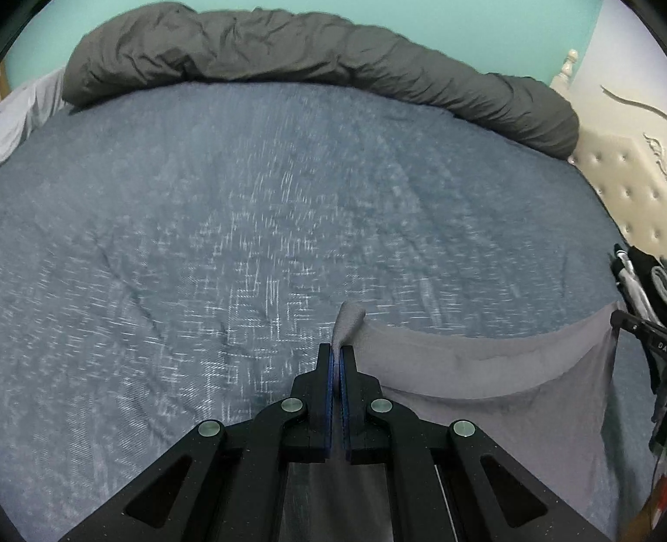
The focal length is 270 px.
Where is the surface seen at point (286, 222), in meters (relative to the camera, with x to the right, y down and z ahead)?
(-0.045, -0.047, 0.251)

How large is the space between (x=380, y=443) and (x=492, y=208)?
431 mm

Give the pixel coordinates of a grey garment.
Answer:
[485, 375]

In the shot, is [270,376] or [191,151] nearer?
[270,376]

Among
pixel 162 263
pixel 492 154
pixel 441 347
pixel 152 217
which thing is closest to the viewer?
pixel 441 347

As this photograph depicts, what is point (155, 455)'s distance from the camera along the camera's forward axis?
0.11 m

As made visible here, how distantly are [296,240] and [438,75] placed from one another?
665 mm

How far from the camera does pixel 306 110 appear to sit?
42.2 centimetres

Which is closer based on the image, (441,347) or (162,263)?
(441,347)

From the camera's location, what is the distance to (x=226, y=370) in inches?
6.39

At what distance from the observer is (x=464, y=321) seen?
0.23 m

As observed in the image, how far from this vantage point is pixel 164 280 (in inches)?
7.39

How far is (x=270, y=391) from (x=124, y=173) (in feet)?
1.07

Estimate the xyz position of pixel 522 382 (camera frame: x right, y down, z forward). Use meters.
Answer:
(0.154, 0.089, 0.162)

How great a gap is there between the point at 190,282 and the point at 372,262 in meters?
0.16

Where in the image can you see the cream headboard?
(628, 193)

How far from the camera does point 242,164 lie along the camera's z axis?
29.3 centimetres

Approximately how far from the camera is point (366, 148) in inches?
14.77

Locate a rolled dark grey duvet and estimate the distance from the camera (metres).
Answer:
(312,58), 0.467 metres

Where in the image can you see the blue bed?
(246, 224)

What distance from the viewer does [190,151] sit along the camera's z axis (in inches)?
11.61
